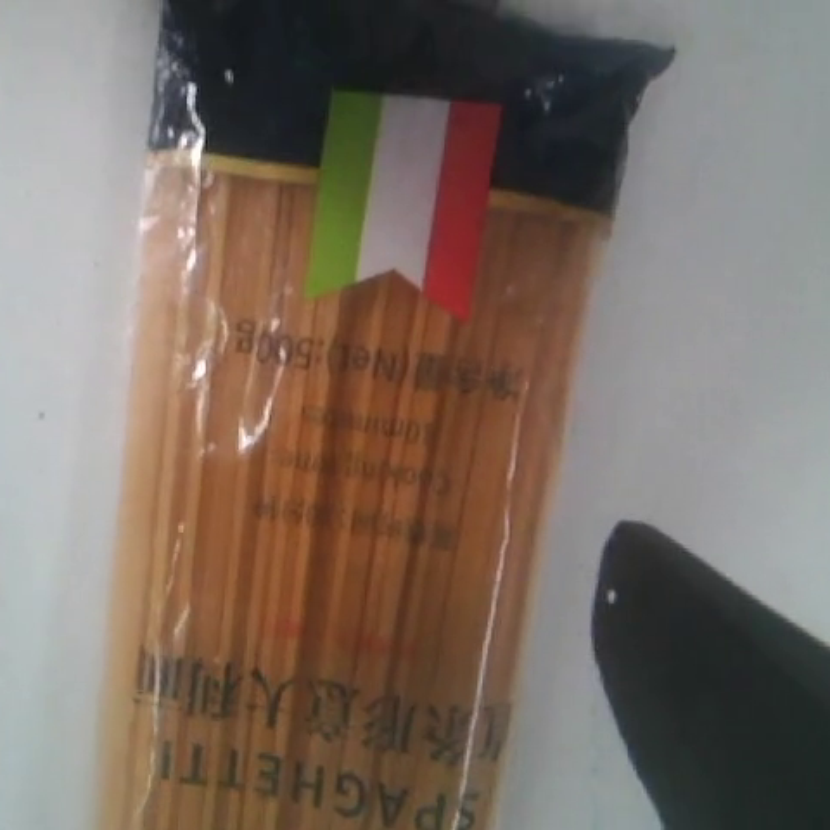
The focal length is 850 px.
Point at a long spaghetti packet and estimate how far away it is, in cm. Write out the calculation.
Pixel: (381, 203)
Opposite edges: (132, 401), (559, 446)
Apparent size = sqrt((559 - 132)^2 + (446 - 401)^2) = 429 px
Physical size ≈ 8.0 cm
Depth = focal length * physical size / apparent size = 850 * 8.0 / 429 = 15.9 cm
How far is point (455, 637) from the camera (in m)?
0.15
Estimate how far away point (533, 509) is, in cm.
15.9
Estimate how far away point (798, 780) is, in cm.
7.2
